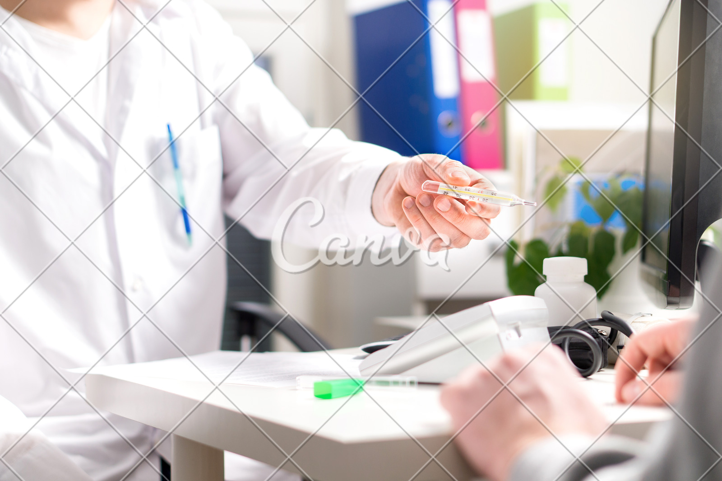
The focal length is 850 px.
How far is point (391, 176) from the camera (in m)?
0.97
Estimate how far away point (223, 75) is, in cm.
113.6
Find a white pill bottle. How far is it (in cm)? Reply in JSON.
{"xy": [566, 291], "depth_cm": 85.4}
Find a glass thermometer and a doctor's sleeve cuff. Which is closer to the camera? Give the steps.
Glass thermometer: at (474, 193), depth ≈ 86.1 cm
Doctor's sleeve cuff: at (366, 193), depth ≈ 100.8 cm
Comparison: 86.1 < 100.8
Answer: glass thermometer
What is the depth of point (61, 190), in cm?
100.3
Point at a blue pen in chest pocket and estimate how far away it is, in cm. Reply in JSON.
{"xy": [180, 185], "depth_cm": 108.0}
